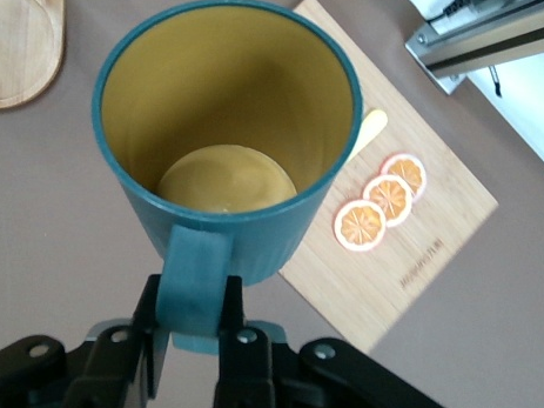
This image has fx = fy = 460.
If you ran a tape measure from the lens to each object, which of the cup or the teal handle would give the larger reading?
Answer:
The cup.
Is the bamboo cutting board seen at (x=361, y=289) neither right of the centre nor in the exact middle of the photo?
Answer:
No.
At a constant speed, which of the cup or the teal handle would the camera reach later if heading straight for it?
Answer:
The cup.
